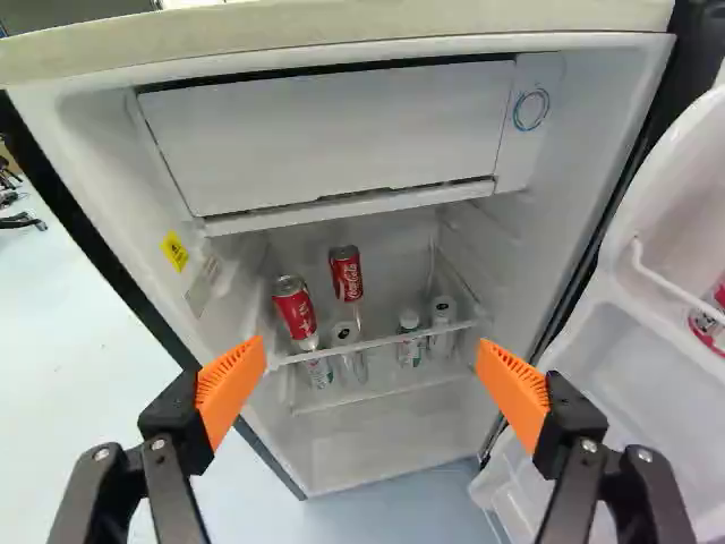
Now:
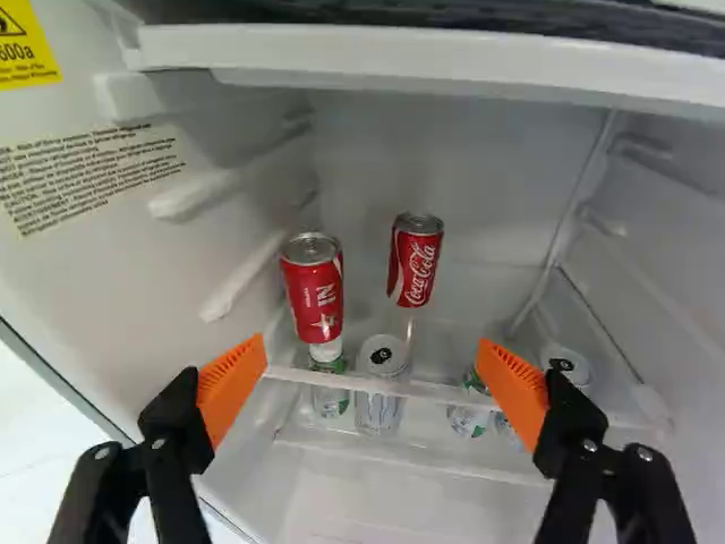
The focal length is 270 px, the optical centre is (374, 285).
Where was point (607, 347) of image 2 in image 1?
[463, 290]
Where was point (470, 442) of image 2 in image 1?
[413, 371]
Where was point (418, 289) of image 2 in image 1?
[354, 289]
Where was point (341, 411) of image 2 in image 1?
[330, 381]
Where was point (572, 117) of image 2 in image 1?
hidden
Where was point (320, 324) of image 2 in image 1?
[303, 326]
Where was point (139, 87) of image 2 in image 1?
[206, 244]
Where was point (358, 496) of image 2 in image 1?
[358, 438]
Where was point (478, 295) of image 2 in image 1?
[397, 279]
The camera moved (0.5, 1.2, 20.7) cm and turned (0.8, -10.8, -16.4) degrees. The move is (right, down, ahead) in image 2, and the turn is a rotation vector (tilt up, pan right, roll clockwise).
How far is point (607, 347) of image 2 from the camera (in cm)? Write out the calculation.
In image 1: (463, 290)
Lens distortion: small
With the camera's turn undone = (463, 290) rotated by (-0.8, 10.8, 16.4) degrees = (517, 329)
Disparity in x = 517 - 607 = -90 px
Pixels from centre = 517 - 374 = 143 px
Depth = (focal length × move right - pixels from centre × move ahead) / disparity = (270 × 0.5 - 143 × 20.7) / (-90) = (135 - 2960.1) / (-90) = -2825.1 / (-90) = 31.4 cm
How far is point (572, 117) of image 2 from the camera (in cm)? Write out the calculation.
In image 1: hidden, so can't triangulate
Depth ≈ 32.2 cm
